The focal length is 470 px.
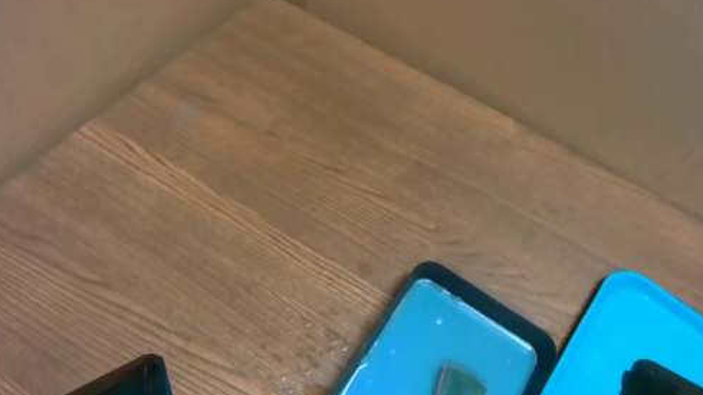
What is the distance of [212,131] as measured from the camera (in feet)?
2.183

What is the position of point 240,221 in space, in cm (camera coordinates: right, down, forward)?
(-13.5, 3.1, 59.2)

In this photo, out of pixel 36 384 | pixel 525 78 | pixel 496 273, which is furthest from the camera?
pixel 525 78

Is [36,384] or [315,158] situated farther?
[315,158]

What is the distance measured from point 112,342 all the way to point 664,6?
720mm

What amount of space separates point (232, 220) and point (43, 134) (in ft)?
0.849

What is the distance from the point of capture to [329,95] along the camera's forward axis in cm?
72.5

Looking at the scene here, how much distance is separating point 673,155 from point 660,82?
12.1 centimetres

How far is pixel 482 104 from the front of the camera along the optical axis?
2.464 feet

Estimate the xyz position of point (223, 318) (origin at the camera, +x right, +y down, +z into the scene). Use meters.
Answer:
(-0.140, 0.133, 0.524)

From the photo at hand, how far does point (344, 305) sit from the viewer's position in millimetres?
545

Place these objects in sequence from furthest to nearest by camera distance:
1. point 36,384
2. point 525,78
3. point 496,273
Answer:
1. point 525,78
2. point 496,273
3. point 36,384

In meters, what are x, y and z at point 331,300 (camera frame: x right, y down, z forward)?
(-0.023, 0.121, 0.546)

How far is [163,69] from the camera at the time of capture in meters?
0.720

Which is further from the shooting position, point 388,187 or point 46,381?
point 388,187

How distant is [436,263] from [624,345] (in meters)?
0.258

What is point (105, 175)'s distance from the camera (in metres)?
0.610

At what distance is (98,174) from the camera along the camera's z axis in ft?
2.004

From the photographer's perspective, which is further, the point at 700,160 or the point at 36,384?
the point at 700,160

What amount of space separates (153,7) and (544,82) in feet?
1.839

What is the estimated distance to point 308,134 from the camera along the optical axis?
67.9 cm

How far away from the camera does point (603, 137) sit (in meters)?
0.677

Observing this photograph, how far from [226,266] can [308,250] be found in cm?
9.6
